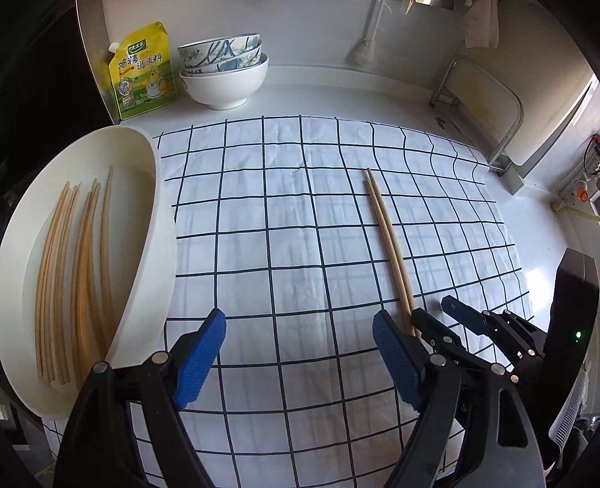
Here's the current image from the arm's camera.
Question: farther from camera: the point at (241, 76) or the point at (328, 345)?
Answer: The point at (241, 76)

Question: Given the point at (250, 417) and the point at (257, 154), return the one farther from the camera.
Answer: The point at (257, 154)

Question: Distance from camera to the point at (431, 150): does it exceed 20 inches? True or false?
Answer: False

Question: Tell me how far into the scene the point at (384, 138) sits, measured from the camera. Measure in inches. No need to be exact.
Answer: 10 inches

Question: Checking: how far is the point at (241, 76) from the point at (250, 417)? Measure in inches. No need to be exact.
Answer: 15 inches

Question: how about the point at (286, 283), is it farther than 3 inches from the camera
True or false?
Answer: True

